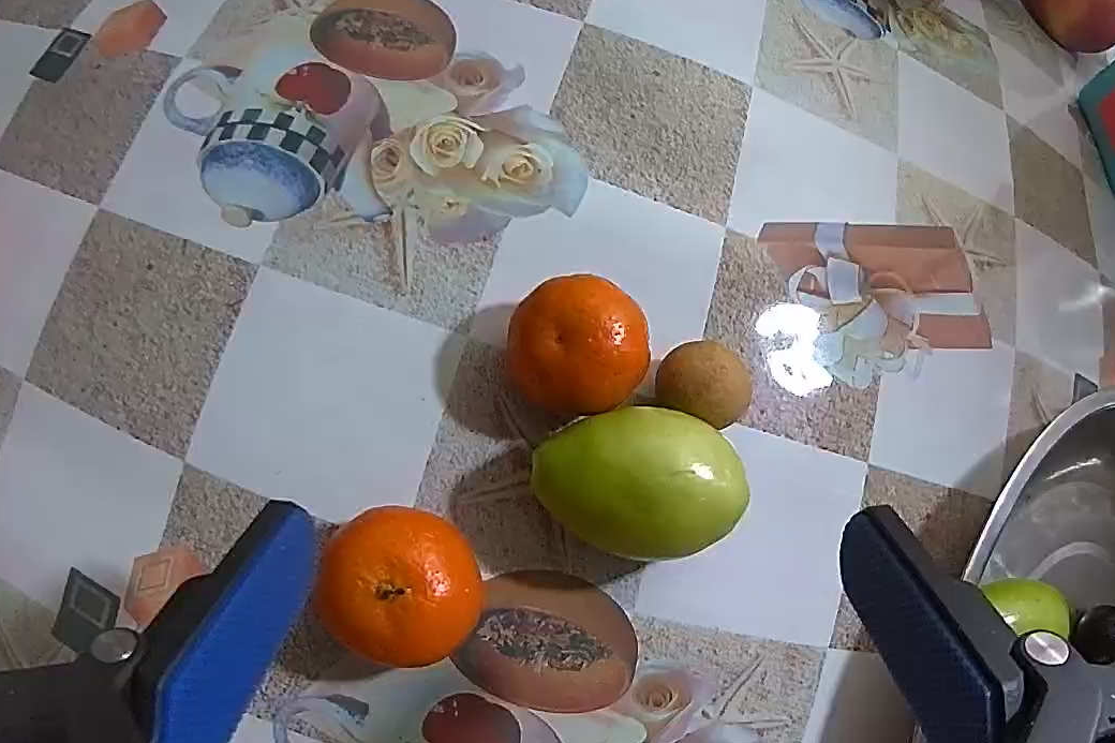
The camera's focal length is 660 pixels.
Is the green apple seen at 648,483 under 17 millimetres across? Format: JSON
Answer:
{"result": false}
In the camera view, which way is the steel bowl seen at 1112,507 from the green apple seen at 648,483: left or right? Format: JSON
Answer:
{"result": "right"}
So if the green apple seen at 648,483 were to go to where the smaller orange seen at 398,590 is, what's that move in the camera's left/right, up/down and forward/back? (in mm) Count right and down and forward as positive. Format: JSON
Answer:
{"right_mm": -56, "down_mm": 22, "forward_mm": -16}
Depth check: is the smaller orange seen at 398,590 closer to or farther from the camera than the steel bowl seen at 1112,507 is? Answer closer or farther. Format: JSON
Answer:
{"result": "closer"}
